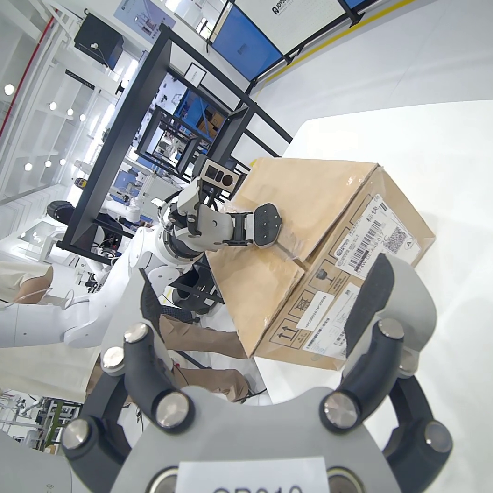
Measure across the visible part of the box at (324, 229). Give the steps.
True size ≈ 24.1 cm
Edge pixels: (241, 342), (373, 163)
Apparent size = √((373 - 241)² + (342 - 163)²) = 222 px
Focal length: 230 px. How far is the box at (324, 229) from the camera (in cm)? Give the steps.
Depth = focal length × true size / apparent size = 230 × 24.1 / 222 = 25.0 cm
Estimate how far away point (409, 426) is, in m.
0.07
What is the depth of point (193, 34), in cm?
259.4
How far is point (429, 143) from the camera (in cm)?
35.5
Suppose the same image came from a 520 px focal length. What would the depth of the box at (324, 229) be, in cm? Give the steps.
Depth = focal length × true size / apparent size = 520 × 24.1 / 222 = 56.5 cm
